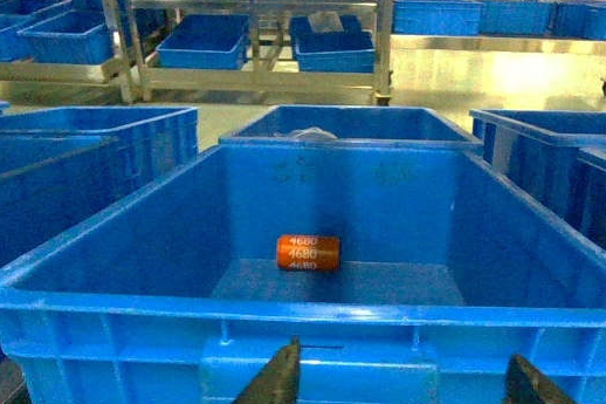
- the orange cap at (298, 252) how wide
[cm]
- My estimate is 4.4 centimeters.
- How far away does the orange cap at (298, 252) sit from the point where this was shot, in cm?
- 60.1 centimeters from the camera.
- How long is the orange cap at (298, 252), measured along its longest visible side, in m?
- Estimated 0.080 meters.
